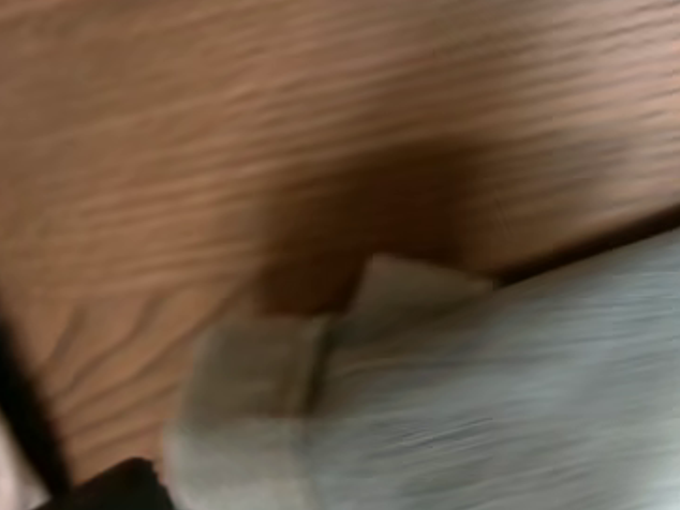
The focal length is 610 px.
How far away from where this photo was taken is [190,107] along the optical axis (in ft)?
0.622

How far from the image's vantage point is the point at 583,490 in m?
0.143

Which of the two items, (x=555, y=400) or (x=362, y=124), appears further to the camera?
(x=362, y=124)

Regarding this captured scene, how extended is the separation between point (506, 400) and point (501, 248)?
0.162ft

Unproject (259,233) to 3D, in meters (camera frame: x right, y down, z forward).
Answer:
(-0.024, -0.006, 0.194)

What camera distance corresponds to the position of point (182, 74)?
0.615 feet

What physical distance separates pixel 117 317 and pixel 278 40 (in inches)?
4.25

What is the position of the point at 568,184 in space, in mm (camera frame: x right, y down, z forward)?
(64, -20, 163)

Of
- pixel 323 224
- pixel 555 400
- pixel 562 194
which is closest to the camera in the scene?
pixel 555 400

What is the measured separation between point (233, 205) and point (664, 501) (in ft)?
0.489

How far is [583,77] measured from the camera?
0.154m

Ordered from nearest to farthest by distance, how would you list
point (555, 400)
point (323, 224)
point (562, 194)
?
1. point (555, 400)
2. point (562, 194)
3. point (323, 224)

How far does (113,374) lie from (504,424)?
14.5cm

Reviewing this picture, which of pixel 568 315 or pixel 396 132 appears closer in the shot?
pixel 568 315

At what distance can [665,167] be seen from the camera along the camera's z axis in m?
0.154

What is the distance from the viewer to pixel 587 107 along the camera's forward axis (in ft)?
0.512

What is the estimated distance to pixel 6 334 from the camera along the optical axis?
0.766ft

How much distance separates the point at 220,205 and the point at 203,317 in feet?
0.128

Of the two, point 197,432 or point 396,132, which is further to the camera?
point 396,132

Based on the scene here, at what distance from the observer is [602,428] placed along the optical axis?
0.142 m

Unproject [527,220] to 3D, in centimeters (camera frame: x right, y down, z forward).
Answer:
(5.4, -1.0, 16.9)

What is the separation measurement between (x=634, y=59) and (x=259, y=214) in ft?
0.379

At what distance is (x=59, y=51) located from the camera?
197mm
